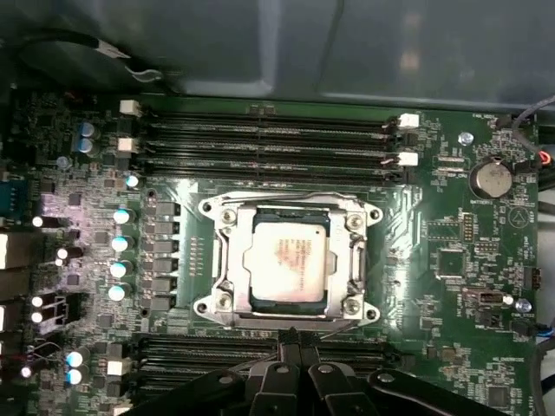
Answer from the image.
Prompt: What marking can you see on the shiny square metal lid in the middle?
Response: It has a blotchy brownish smudge on its pale surface.

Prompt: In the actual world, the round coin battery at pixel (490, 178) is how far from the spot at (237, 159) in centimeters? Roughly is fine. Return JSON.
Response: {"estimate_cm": 14}

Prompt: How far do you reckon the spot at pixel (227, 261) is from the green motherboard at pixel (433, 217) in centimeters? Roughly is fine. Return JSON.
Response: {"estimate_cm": 12}

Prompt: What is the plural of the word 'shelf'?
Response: Shelves

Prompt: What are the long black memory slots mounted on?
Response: A green circuit board

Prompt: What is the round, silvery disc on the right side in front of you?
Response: It is a coin cell battery.

